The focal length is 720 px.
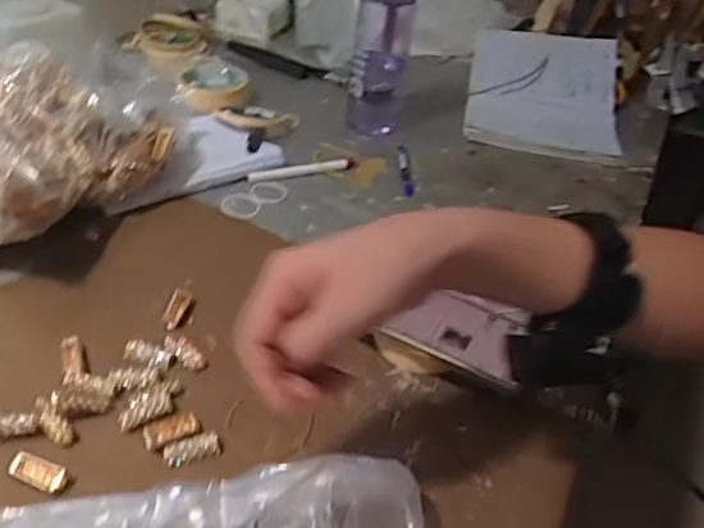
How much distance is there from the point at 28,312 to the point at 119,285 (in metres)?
0.081

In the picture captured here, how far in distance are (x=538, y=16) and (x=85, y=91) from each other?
855 mm

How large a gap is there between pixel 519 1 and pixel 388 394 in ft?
3.138

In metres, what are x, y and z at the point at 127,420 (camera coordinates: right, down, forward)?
(-0.154, 0.108, 0.497)

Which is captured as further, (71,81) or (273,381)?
(71,81)

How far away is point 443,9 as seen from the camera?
1.197 meters

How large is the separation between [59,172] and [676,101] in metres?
0.924

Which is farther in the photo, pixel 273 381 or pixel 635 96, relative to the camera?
pixel 635 96

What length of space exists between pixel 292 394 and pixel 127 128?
0.405 metres

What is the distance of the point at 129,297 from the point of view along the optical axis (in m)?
0.624

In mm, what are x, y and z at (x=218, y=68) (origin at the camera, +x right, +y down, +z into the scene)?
(-180, -263, 975)

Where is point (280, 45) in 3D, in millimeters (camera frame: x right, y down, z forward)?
(-108, -333, 1102)

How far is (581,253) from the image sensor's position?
16.30 inches

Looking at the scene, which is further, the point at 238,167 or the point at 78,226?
the point at 238,167

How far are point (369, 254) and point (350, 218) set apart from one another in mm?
404

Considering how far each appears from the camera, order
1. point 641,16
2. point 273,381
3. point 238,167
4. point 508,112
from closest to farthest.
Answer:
point 273,381, point 238,167, point 508,112, point 641,16

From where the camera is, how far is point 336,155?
0.850m

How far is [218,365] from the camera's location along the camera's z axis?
0.557 meters

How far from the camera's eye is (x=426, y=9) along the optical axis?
1.163 m

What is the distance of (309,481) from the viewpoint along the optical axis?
1.373 ft

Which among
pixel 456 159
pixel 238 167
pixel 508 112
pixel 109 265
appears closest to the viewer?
pixel 109 265

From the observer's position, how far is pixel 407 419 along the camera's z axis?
1.763 feet

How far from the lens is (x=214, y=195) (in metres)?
0.768
